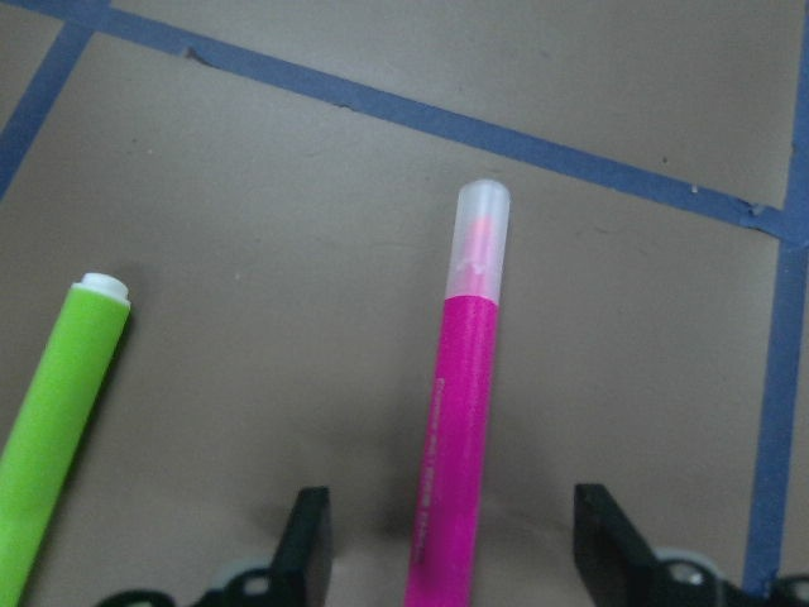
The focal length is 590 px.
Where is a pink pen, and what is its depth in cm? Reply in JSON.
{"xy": [445, 530], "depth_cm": 14.6}
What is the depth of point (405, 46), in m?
0.197
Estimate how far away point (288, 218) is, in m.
0.177
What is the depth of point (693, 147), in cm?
19.4
